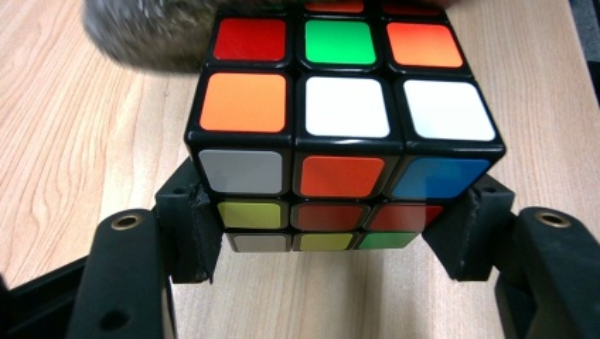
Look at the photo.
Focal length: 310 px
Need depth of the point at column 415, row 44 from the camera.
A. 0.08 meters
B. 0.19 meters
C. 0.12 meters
A
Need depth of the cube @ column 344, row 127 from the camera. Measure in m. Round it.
0.06 meters
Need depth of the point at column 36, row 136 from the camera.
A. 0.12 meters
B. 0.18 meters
B
